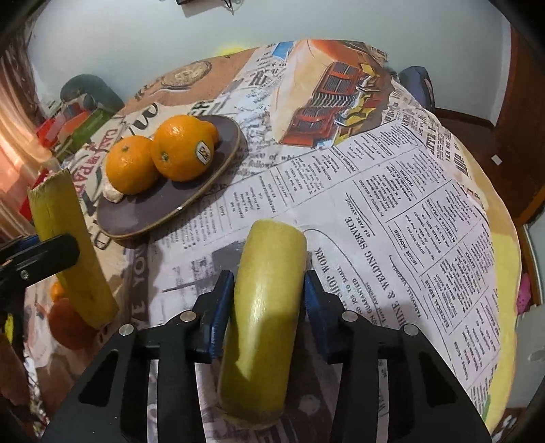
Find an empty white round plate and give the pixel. No empty white round plate visible
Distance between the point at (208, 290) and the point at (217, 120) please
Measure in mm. 200 mm
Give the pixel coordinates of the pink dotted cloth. No pink dotted cloth visible
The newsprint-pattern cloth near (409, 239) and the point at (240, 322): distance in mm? 119 mm
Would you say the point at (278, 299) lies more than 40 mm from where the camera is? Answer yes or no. Yes
